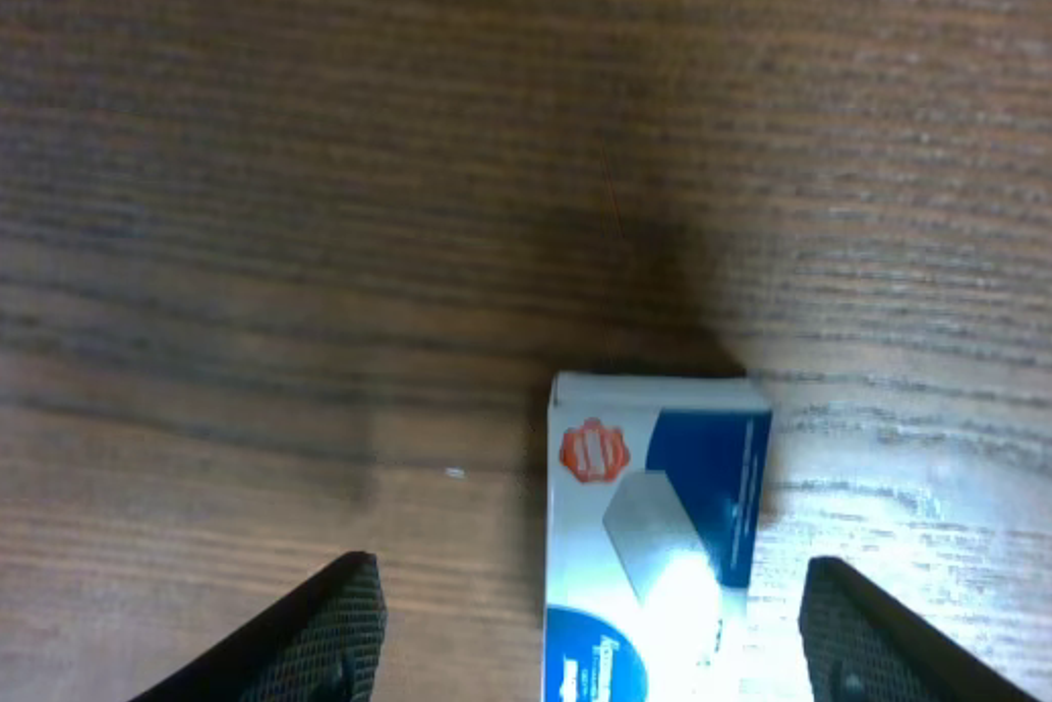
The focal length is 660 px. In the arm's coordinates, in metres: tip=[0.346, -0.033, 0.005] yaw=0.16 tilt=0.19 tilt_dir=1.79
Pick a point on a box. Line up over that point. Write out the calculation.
Box: pixel (656, 448)
Where the gripper would land: (592, 584)
Gap right in the picture ≈ 0.008 m
Gap up in the picture ≈ 0.022 m
Picture right, in the arm's axes = (cos(yaw), sin(yaw)) = (cos(0.16), sin(0.16)) = (0.987, 0.159)
Picture up, in the arm's axes = (-sin(yaw), cos(yaw)) = (-0.159, 0.987)
Move = gap right * picture right + gap up * picture up = 0.008 * (0.987, 0.159) + 0.022 * (-0.159, 0.987) = (0.004, 0.023) m
New position = tip + move = (0.346, -0.033) + (0.004, 0.023) = (0.350, -0.010) m
Distance to move = sqrt(0.004^2 + 0.023^2) = 0.023 m
Lined up to begin with (within 0.02 m)? 0.023 >= 0.02, so no
